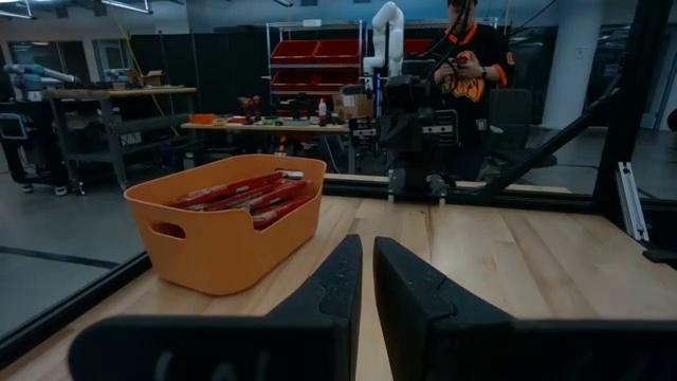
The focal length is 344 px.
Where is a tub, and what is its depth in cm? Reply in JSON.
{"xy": [226, 227], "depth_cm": 38.5}
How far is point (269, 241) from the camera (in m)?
0.448
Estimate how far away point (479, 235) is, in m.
0.592
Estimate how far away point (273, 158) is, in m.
0.633
